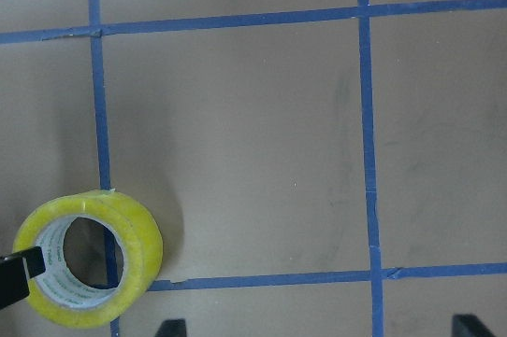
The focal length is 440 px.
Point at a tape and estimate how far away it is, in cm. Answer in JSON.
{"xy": [69, 302], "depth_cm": 36.9}
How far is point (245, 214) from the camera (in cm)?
40.0
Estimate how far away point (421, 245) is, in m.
0.398
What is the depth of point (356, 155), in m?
0.394
